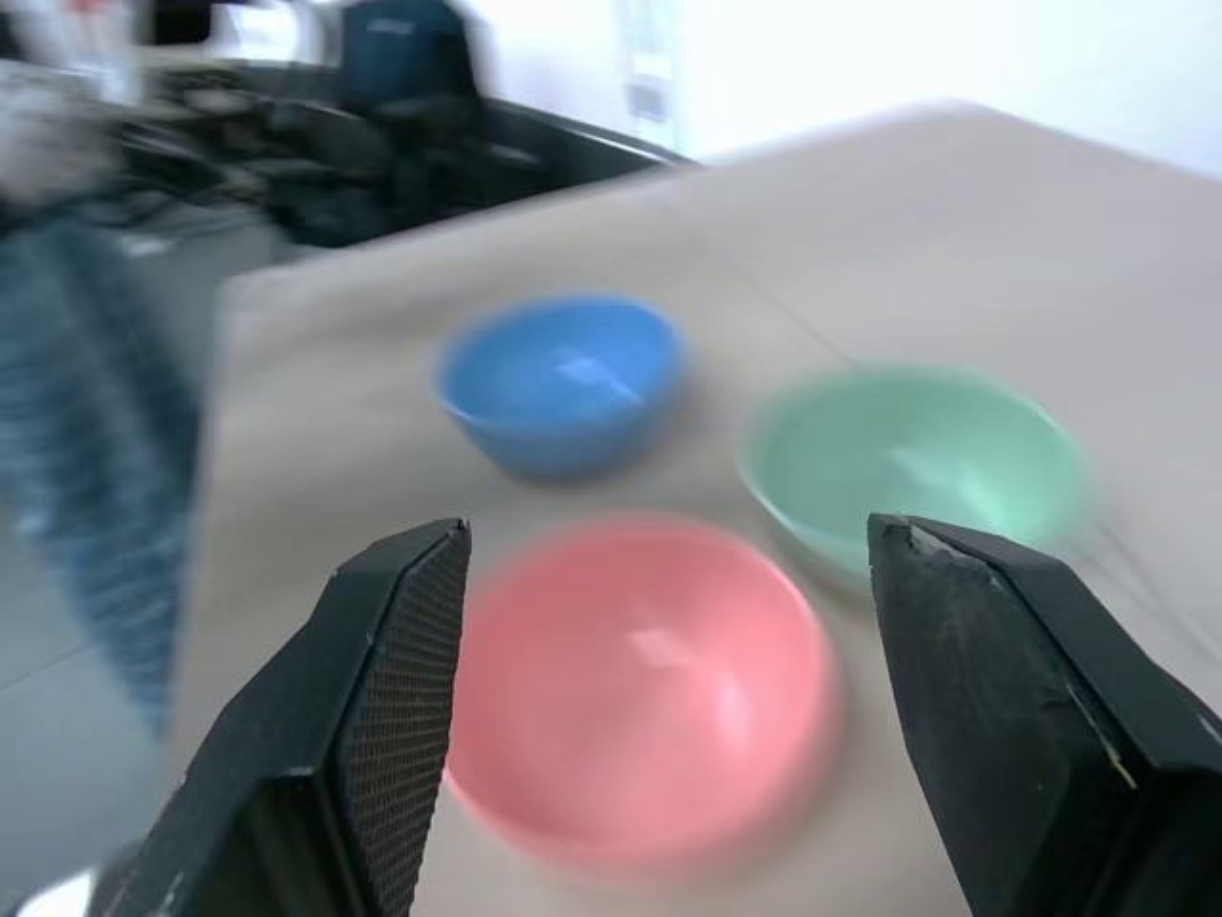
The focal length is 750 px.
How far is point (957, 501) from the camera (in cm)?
34.6
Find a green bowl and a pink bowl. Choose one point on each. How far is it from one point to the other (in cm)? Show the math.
Green bowl: at (940, 444), depth ~ 35.9 cm
Pink bowl: at (646, 692), depth ~ 29.3 cm
Offset in the image plane ~ 17.6 cm
Depth offset = 35.9 - 29.3 = 6.6 cm
Straight-line distance = sqrt(offset in the image plane**2 + depth offset**2) = sqrt(17.6**2 + 6.6**2) = 18.8 cm
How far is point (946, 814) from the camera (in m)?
0.077
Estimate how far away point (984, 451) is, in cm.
34.4
